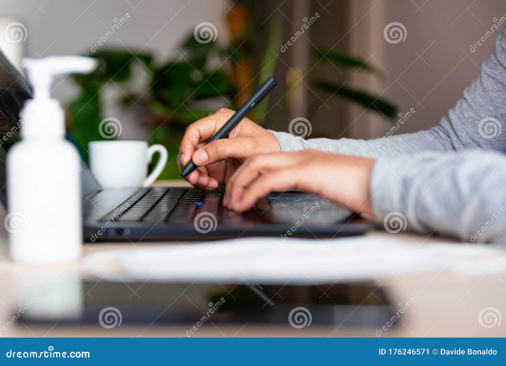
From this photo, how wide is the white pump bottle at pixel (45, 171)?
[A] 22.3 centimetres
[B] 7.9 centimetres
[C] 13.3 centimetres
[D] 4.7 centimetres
D
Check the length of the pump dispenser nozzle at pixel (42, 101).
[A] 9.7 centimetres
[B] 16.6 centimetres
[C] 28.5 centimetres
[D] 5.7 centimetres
D
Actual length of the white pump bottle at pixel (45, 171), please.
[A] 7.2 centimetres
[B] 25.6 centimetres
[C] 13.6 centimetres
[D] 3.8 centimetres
C
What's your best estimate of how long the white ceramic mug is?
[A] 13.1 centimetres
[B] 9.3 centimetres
B
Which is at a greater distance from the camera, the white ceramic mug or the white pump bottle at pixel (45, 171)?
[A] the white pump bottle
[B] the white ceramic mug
B
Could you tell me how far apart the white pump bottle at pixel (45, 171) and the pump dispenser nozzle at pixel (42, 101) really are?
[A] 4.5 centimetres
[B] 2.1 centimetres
A
